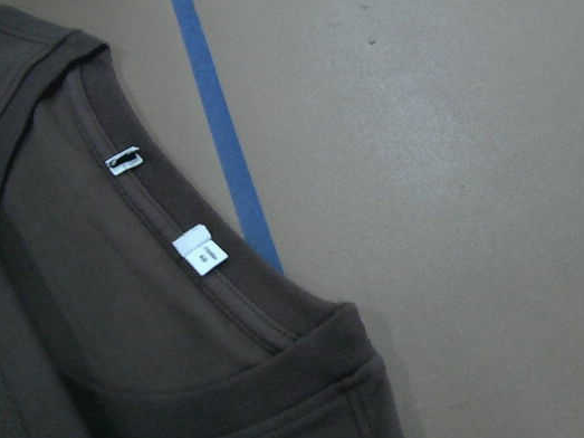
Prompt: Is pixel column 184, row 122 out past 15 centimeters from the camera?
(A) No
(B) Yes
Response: (B)

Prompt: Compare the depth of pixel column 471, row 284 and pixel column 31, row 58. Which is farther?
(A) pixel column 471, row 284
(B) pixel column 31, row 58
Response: (B)

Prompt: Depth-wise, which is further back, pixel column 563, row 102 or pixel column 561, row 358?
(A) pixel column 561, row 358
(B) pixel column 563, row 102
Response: (B)

